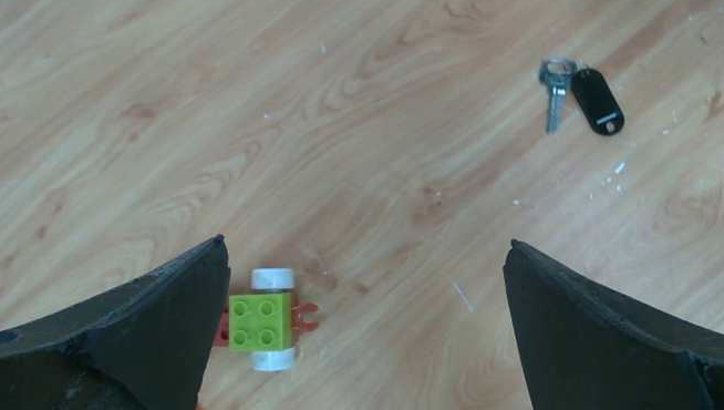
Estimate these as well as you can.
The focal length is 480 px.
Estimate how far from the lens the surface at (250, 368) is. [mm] 321 millimeters
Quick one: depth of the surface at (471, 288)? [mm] 309 millimeters
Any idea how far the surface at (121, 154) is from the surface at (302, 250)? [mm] 158 millimeters
